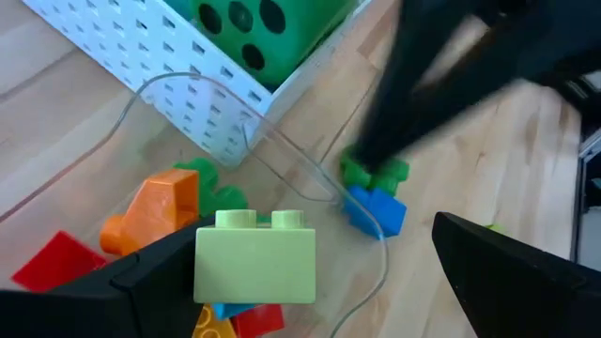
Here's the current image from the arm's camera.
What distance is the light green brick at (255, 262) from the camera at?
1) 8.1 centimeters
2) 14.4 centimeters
1

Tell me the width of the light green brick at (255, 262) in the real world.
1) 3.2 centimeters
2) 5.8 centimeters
1

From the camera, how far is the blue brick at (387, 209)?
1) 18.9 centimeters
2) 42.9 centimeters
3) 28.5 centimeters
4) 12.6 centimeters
3

